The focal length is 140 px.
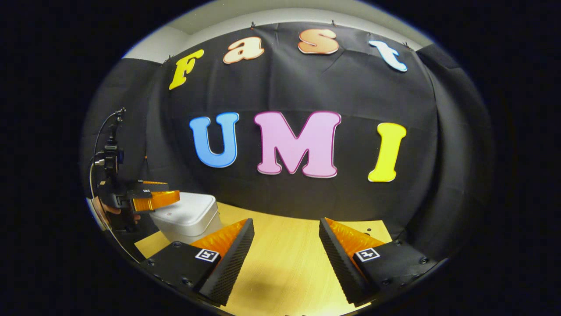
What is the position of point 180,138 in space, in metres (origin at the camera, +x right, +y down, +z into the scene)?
(-0.632, -0.161, 0.706)

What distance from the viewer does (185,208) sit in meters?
0.319

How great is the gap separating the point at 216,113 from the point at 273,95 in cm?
29.9

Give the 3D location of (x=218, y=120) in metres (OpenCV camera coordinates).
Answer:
(-0.304, -0.223, 0.599)

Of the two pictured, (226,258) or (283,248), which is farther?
(283,248)

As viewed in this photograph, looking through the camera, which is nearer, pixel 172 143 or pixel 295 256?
pixel 295 256

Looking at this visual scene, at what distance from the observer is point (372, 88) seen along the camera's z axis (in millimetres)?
408

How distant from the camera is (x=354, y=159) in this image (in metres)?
0.520

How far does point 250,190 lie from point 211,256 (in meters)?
0.678

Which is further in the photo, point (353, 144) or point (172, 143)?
point (172, 143)

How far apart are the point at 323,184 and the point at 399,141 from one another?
41.3 centimetres

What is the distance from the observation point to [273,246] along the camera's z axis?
510mm

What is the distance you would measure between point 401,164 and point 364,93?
15.15 inches

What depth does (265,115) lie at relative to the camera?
1.783 feet

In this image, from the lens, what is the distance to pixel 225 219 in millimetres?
702

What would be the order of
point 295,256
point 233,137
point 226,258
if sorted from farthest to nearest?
point 233,137 > point 295,256 > point 226,258

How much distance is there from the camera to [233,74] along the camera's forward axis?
0.518 meters

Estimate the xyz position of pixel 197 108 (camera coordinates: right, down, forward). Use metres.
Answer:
(-0.452, -0.322, 0.607)

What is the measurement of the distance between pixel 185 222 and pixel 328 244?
0.339 metres

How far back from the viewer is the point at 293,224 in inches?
27.18

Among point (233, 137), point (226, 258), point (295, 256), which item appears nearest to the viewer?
point (226, 258)

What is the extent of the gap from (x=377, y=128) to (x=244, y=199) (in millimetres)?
781

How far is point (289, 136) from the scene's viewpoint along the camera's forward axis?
55.1cm
